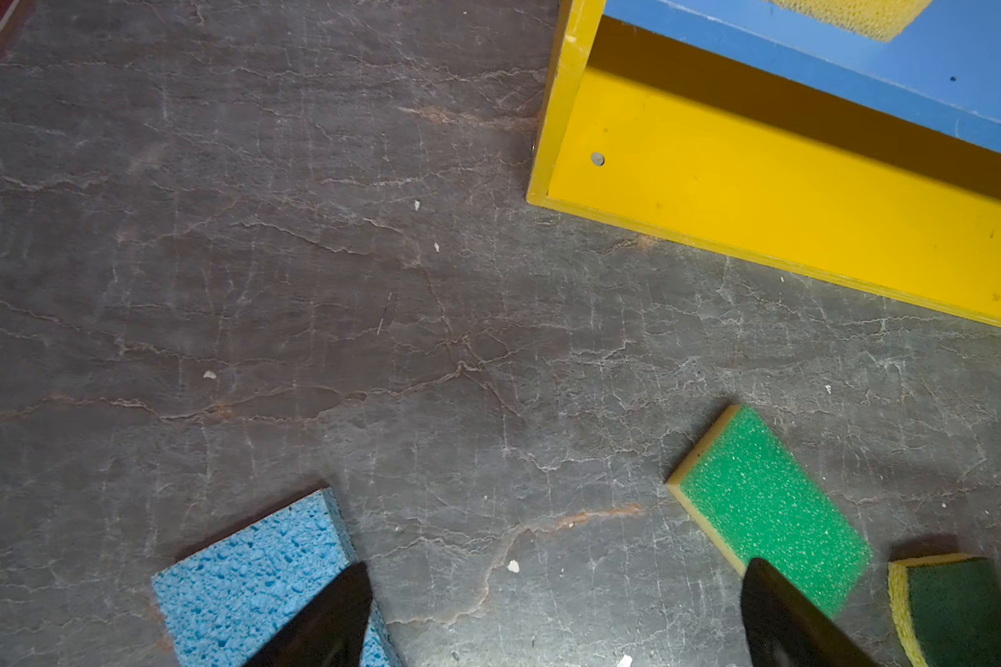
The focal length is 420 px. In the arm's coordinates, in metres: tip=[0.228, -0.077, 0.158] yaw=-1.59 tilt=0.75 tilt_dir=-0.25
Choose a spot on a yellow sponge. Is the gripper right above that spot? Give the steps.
Yellow sponge: at (866, 3)
Going straight down, the gripper lands at: (499, 511)
Gap right in the image ~ 0.119 m
Gap up in the image ~ 0.181 m
Image right, in the arm's axes = (cos(yaw), sin(yaw)) = (cos(-1.59), sin(-1.59)) = (-0.019, -1.000)
Image up, in the arm's axes = (-sin(yaw), cos(yaw)) = (1.000, -0.019)
Move = gap right * image right + gap up * image up = 0.119 * (-0.019, -1.000) + 0.181 * (1.000, -0.019) = (0.179, -0.122) m
Target = tip + move = (0.228, -0.077) + (0.179, -0.122) = (0.407, -0.199) m
Length of the move = sqrt(0.179**2 + (-0.122)**2) = 0.217 m
Lined up (within 0.02 m)? 0.217 >= 0.02, so no
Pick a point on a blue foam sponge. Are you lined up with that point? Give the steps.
Blue foam sponge: at (234, 593)
Going straight down, the gripper lands at: (499, 511)
Gap right in the image ~ -0.122 m
Gap up in the image ~ -0.029 m
Image right, in the arm's axes = (cos(yaw), sin(yaw)) = (cos(-1.59), sin(-1.59)) = (-0.019, -1.000)
Image up, in the arm's axes = (-sin(yaw), cos(yaw)) = (1.000, -0.019)
Move = gap right * image right + gap up * image up = -0.122 * (-0.019, -1.000) + (-0.029) * (1.000, -0.019) = (-0.027, 0.123) m
Target = tip + move = (0.228, -0.077) + (-0.027, 0.123) = (0.201, 0.046) m
Length of the move = sqrt((-0.027)**2 + 0.123**2) = 0.126 m
Lined up (within 0.02 m)? 0.126 >= 0.02, so no
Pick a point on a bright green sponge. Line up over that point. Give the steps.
Bright green sponge: at (741, 486)
Going straight down, the gripper lands at: (499, 511)
Gap right in the image ~ 0.141 m
Gap up in the image ~ 0.012 m
Image right, in the arm's axes = (cos(yaw), sin(yaw)) = (cos(-1.59), sin(-1.59)) = (-0.019, -1.000)
Image up, in the arm's axes = (-sin(yaw), cos(yaw)) = (1.000, -0.019)
Move = gap right * image right + gap up * image up = 0.141 * (-0.019, -1.000) + 0.012 * (1.000, -0.019) = (0.009, -0.141) m
Target = tip + move = (0.228, -0.077) + (0.009, -0.141) = (0.237, -0.218) m
Length of the move = sqrt(0.009**2 + (-0.141)**2) = 0.141 m
Lined up to begin with (within 0.02 m)? 0.141 >= 0.02, so no
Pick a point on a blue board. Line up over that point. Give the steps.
Blue board: at (986, 40)
Going straight down, the gripper lands at: (499, 511)
Gap right in the image ~ 0.195 m
Gap up in the image ~ 0.194 m
Image right, in the arm's axes = (cos(yaw), sin(yaw)) = (cos(-1.59), sin(-1.59)) = (-0.019, -1.000)
Image up, in the arm's axes = (-sin(yaw), cos(yaw)) = (1.000, -0.019)
Move = gap right * image right + gap up * image up = 0.195 * (-0.019, -1.000) + 0.194 * (1.000, -0.019) = (0.190, -0.199) m
Target = tip + move = (0.228, -0.077) + (0.190, -0.199) = (0.418, -0.276) m
Length of the move = sqrt(0.190**2 + (-0.199)**2) = 0.275 m
Lined up to begin with (within 0.02 m)? 0.275 >= 0.02, so no
